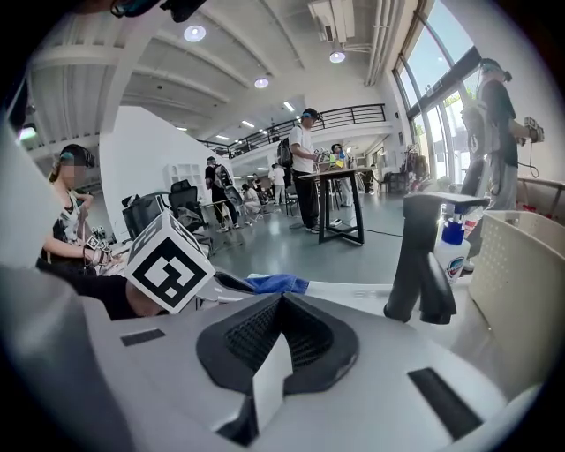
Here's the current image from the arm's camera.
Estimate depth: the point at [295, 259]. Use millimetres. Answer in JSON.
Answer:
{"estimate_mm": 1281}
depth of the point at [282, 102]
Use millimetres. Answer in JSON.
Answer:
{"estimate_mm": 4750}
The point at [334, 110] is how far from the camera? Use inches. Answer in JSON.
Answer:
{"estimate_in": 163.2}
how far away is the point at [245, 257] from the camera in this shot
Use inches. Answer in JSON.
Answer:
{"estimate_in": 58.6}
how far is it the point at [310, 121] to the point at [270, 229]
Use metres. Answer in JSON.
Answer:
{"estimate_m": 1.771}
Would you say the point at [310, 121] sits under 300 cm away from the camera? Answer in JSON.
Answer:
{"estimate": true}
